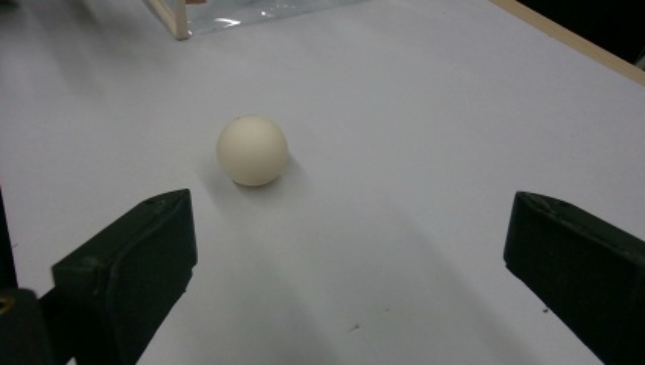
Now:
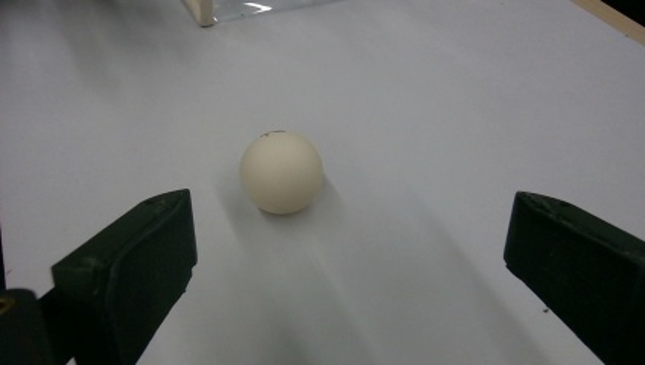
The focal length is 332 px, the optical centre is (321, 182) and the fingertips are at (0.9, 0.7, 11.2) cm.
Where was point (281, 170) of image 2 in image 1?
[252, 146]
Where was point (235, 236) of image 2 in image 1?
[217, 211]
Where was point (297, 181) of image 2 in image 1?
[265, 155]
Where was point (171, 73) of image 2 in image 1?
[151, 80]
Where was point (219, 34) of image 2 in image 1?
[194, 45]
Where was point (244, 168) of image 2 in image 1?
[220, 148]
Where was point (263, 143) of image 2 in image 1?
[237, 125]
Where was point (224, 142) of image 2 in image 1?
[202, 133]
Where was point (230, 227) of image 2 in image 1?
[212, 202]
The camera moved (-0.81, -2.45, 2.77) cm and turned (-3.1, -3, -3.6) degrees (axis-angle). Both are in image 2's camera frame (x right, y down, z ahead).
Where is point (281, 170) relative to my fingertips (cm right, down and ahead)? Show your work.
Match in image 1: (252, 146)
Lens distortion: small
With the camera's turn undone = (252, 146) rotated by (3.1, 3, 3.6) degrees = (272, 124)
Shift in y = 124 − 170 = -46 px
Pixels from centre = 124 − 182 = -58 px
Depth = (focal length × move down − pixels from centre × move ahead) / shift = (332 × (-2.45) − (-58) × 2.77) / (-46) = (-813.4 − (-160.66)) / (-46) = -652.74 / (-46) = 14.2 cm
Right of the camera = (x − centre x) × depth / focal length = (281 − 321) × 14.2 / 332 = -1.7 cm
Down from the camera = (y − centre y) × depth / focal length = (170 − 182) × 14.2 / 332 = -0.5 cm
Offset = (right, down, depth) − fingertips = (-1.7, -0.5, 14.2) − (0.9, 0.7, 11.2) = (-2.6, -1.2, 3.0) cm
Would the fingertips close on that exact spot? no
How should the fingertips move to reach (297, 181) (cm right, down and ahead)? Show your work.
Match in image 1: (265, 155)
Lens distortion: small
With the camera's turn undone = (265, 155) rotated by (3.1, 3, 3.6) degrees = (285, 134)
Shift in y = 134 − 181 = -47 px
Pixels from centre = 134 − 182 = -48 px
Depth = (focal length × move down − pixels from centre × move ahead) / shift = (332 × (-2.45) − (-48) × 2.77) / (-47) = (-813.4 − (-132.96)) / (-47) = -680.44 / (-47) = 14.5 cm
Right of the camera = (x − centre x) × depth / focal length = (297 − 321) × 14.5 / 332 = -1.0 cm
Down from the camera = (y − centre y) × depth / focal length = (181 − 182) × 14.5 / 332 = 0.0 cm
Offset = (right, down, depth) − fingertips = (-1.0, 0.0, 14.5) − (0.9, 0.7, 11.2) = (-1.9, -0.7, 3.3) cm
Would the fingertips close on that exact spot? no
